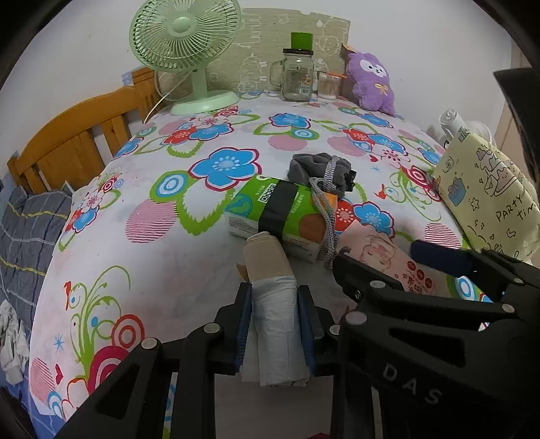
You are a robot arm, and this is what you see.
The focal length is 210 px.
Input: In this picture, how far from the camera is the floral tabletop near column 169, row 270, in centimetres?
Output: about 14.0 centimetres
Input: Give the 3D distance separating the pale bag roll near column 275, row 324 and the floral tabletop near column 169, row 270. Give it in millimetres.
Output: about 90 millimetres
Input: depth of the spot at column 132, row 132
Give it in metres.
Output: about 0.512 metres
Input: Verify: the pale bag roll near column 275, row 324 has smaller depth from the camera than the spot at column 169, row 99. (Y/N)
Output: Y
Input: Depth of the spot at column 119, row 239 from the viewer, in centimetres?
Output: about 15.7 centimetres
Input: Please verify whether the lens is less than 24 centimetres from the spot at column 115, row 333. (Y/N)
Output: Y
